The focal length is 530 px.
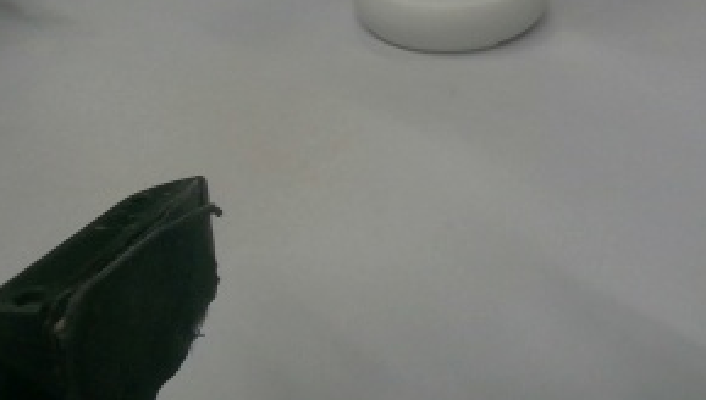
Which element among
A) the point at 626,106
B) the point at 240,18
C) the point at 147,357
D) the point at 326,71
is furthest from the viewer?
the point at 240,18

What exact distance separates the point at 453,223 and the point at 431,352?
0.177 ft

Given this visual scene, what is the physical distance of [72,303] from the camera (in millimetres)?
56

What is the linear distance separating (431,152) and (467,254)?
59mm

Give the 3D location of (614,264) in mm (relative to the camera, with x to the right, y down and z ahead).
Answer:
(90, 22, 174)

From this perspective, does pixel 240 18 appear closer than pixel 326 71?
No

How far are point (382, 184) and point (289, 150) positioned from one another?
4.9 cm

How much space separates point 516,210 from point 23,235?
19.0 centimetres

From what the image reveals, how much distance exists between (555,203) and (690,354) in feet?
0.230

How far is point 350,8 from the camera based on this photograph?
342mm

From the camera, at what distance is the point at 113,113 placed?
0.912 ft

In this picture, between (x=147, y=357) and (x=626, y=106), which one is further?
(x=626, y=106)

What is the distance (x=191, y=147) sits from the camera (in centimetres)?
25.0

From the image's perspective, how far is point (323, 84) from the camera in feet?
0.911

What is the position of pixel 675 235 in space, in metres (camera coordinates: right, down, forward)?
(0.116, 0.013, 0.179)

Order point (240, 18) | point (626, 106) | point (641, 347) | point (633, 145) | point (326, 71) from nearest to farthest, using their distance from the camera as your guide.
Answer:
point (641, 347)
point (633, 145)
point (626, 106)
point (326, 71)
point (240, 18)

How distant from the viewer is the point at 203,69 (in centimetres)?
30.3

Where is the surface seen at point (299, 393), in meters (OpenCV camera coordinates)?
(-0.015, 0.056, 0.159)

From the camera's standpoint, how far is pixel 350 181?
22.1 cm

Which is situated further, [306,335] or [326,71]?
[326,71]

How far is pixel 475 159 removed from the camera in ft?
0.728

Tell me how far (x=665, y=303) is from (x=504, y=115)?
112 millimetres

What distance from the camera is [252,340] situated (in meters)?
0.174
